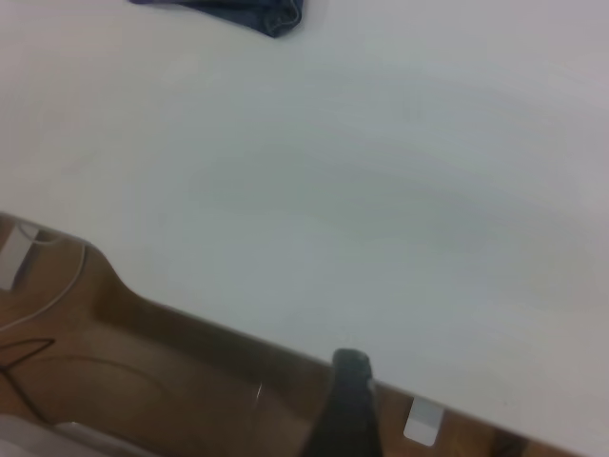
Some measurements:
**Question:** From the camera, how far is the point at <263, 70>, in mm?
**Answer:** 447

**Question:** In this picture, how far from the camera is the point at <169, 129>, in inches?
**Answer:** 17.3

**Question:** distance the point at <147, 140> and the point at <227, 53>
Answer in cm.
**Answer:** 9.3

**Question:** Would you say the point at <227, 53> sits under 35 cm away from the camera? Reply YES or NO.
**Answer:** NO

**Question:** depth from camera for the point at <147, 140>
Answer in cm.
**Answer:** 43.9

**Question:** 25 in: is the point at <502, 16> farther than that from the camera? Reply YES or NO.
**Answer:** NO

